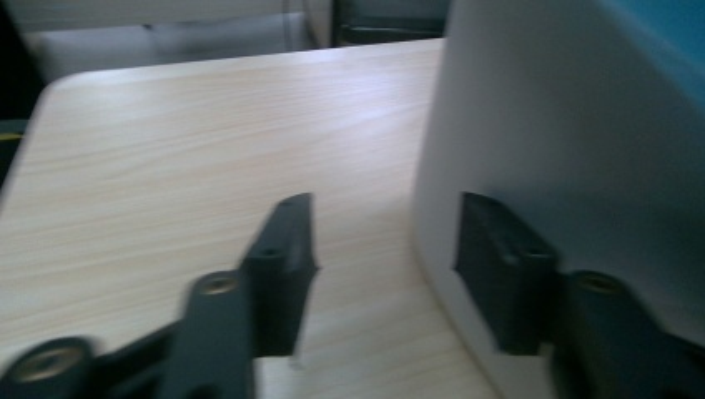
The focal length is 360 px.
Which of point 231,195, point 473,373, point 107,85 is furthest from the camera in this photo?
point 107,85

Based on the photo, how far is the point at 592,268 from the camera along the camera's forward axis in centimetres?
7.6

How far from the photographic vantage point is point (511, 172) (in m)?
0.09

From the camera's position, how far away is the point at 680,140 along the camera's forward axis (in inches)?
2.28

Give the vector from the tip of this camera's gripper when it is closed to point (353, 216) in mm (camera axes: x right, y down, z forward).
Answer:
(-9, 2, 78)

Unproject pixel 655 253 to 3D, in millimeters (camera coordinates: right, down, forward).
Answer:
(55, 10, 65)

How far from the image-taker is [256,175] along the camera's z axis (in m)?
0.21

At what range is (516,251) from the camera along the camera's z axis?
73mm

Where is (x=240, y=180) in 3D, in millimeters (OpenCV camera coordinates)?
(-64, -11, 205)

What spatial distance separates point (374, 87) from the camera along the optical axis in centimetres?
27.9

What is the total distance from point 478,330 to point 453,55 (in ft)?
0.31

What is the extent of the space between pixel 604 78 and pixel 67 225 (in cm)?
22.0

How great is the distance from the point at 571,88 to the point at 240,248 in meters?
0.15

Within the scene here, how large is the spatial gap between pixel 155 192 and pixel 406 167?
14.3 cm

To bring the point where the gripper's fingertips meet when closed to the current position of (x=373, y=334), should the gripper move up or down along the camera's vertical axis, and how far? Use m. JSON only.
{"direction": "down", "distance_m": 0.049}

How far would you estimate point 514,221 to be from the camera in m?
0.08

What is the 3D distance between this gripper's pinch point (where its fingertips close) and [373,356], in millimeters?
64

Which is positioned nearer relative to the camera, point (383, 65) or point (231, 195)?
point (231, 195)

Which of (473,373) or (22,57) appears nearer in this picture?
(473,373)

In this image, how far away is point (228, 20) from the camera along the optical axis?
5.576 ft

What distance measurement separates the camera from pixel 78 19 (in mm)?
1160

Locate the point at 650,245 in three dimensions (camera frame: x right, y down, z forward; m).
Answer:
(0.054, 0.008, 0.065)

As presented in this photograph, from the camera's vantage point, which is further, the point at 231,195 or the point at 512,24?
the point at 231,195

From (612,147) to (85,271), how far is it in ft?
0.65

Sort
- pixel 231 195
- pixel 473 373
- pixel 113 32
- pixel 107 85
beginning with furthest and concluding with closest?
pixel 113 32
pixel 107 85
pixel 231 195
pixel 473 373

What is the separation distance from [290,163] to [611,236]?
0.17 meters

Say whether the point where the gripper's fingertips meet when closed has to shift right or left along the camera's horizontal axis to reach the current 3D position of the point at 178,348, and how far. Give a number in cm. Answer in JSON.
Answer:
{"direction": "left", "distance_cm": 3.6}
